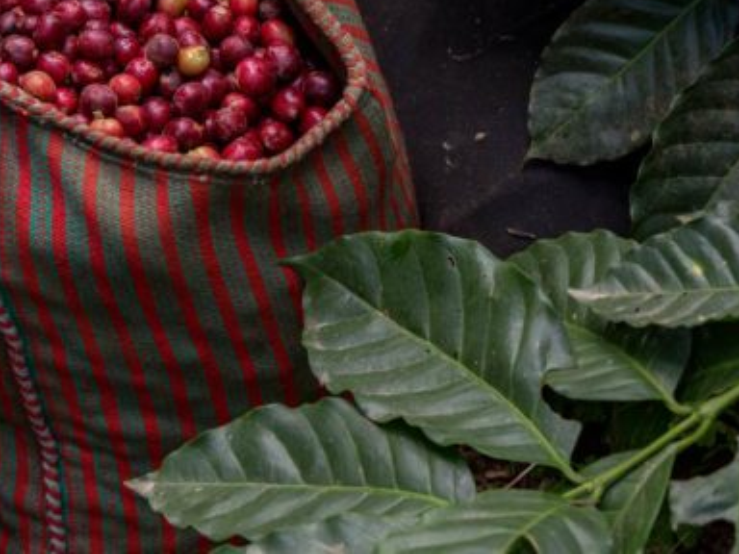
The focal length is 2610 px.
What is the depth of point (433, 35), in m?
1.498
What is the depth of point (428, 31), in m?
1.501
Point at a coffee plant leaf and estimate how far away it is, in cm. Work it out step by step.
Position in the image: (301, 474)
Opposite edges: (131, 481), (462, 466)
Apparent span = √((462 - 131)² + (481 - 466)²) = 331 px
True span ≈ 15.4 cm
Distance from the camera = focal length · true span / apparent span = 2610 · 15.4 / 331 = 121.4 cm
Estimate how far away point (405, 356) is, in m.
1.249
